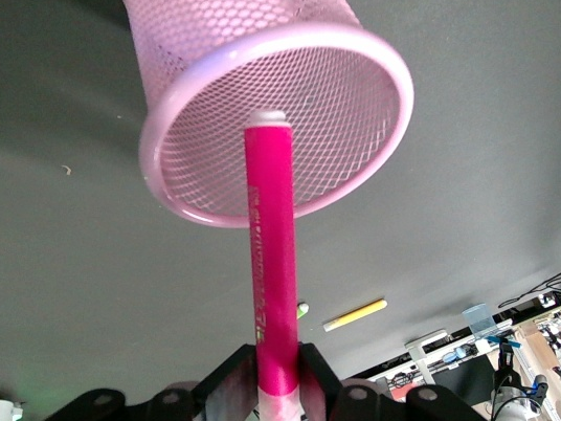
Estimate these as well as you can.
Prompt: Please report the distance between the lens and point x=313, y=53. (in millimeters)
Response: About 183 millimeters.

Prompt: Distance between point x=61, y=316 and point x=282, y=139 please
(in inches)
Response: About 14.9 inches.

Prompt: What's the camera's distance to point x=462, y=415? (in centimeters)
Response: About 9.8 centimeters.

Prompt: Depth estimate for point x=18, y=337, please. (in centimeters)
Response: About 41.4 centimeters.

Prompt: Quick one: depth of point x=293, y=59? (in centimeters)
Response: About 19.2 centimeters.

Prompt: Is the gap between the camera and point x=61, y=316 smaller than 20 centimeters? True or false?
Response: False.

